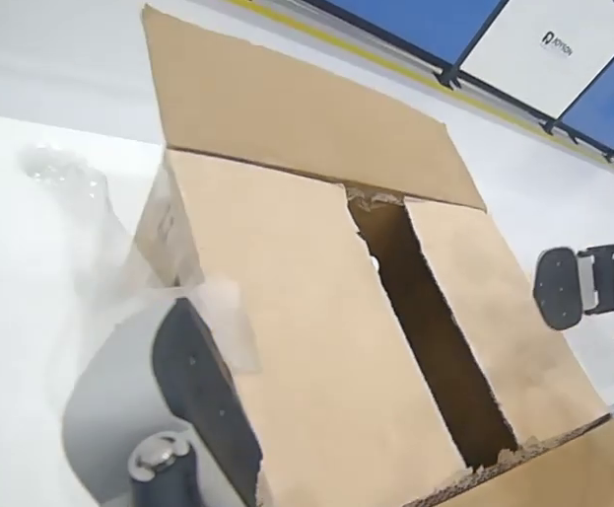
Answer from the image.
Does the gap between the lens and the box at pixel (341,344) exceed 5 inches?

yes

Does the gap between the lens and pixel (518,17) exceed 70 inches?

yes

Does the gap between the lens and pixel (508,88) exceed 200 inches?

no

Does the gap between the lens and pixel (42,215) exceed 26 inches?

no

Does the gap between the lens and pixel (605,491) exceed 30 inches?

no

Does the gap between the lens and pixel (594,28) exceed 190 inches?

no

